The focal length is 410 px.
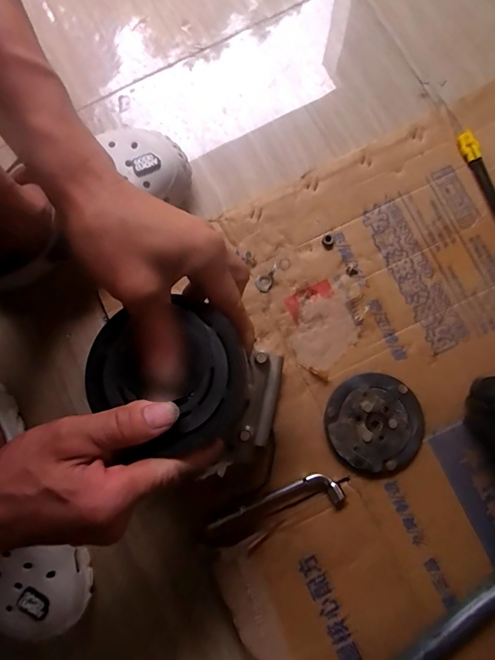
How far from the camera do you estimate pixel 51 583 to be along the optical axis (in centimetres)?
39.2

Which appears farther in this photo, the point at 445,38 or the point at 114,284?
the point at 445,38

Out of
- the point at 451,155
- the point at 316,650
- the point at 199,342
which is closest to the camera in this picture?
the point at 199,342

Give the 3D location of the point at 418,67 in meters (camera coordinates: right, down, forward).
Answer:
(0.214, -0.329, 0.520)

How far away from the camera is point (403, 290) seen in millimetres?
466

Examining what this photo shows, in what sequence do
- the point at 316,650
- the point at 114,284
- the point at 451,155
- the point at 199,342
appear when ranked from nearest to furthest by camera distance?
the point at 114,284
the point at 199,342
the point at 316,650
the point at 451,155

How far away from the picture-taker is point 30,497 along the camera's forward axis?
232 mm

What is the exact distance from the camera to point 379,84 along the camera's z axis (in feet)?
1.71

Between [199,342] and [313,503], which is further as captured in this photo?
[313,503]

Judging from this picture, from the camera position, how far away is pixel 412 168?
47.9cm

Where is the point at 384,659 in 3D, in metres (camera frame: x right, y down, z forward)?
(0.132, 0.317, 0.399)

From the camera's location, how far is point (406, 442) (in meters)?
0.43

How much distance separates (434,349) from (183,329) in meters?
0.31

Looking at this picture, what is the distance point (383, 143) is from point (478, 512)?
41.8 cm

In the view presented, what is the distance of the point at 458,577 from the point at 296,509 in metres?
0.17

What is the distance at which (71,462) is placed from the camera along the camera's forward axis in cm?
23.5

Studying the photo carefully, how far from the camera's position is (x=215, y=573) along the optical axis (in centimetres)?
41.1

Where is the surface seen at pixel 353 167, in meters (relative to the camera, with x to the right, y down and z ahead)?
(0.124, -0.189, 0.484)

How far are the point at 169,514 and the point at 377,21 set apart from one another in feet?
2.12

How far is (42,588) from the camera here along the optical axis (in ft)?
1.27

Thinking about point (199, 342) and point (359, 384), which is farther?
point (359, 384)

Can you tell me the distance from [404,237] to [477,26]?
30.1cm
